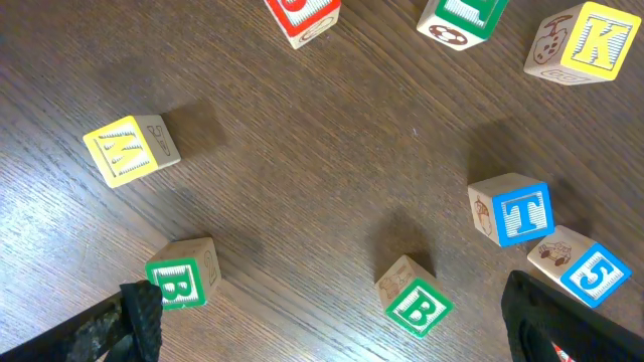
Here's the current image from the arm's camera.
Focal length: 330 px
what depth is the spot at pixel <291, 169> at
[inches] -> 8.0 inches
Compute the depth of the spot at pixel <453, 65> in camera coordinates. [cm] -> 19.1 centimeters
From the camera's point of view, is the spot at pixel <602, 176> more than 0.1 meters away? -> yes
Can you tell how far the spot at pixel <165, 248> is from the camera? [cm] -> 20.4 centimeters
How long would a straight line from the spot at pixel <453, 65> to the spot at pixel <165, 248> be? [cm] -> 20.7 centimeters
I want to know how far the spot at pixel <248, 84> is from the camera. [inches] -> 7.6 inches
